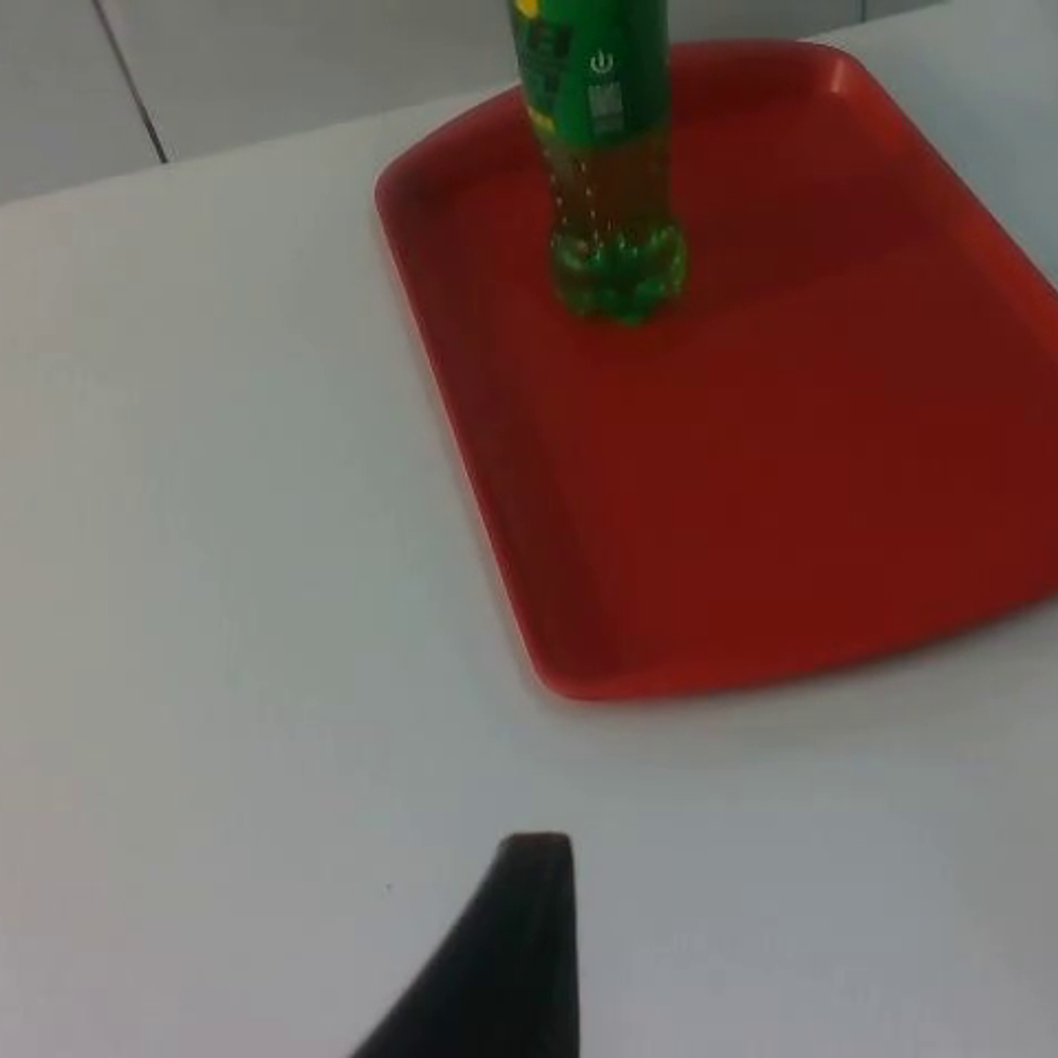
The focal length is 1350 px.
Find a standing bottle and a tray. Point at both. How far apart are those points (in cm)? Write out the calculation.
Standing bottle: at (607, 155), depth ≈ 52.7 cm
Tray: at (889, 532), depth ≈ 50.8 cm
Difference in the image plane ≈ 18.1 cm
Depth difference = 52.7 - 50.8 = 1.9 cm
Straight-line distance = √(difference in the image plane² + depth difference²) = √(18.1² + 1.9²) = 18.2 cm
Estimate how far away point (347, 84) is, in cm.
71.1
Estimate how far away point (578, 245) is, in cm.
57.1
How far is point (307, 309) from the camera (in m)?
0.63
